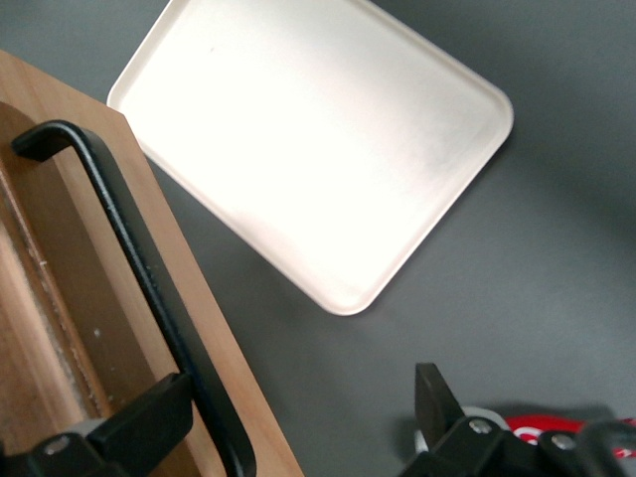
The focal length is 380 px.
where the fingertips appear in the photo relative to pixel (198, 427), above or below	above
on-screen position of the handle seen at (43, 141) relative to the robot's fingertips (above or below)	above
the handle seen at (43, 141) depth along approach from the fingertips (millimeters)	17
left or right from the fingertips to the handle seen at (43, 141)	left
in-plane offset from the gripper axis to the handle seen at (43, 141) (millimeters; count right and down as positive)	[-108, -93]
